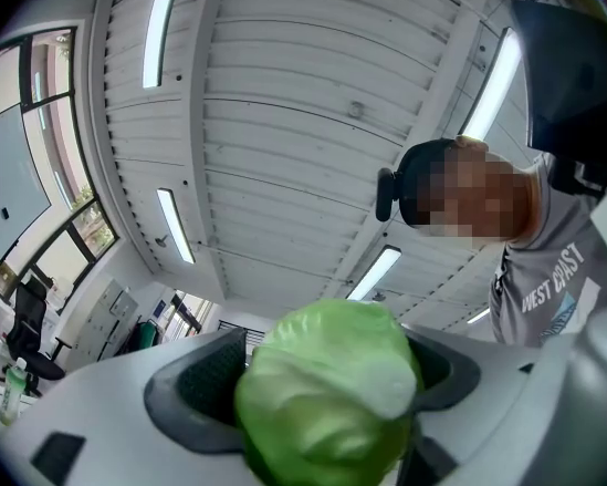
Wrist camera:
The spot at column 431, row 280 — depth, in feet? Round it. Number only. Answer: 8
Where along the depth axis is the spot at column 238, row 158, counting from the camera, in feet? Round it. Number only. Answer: 5
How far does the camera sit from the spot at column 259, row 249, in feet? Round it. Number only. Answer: 8
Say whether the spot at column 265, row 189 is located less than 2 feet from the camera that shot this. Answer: no
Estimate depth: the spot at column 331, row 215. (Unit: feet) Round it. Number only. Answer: 6
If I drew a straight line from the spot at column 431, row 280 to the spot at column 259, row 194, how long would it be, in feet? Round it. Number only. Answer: 10
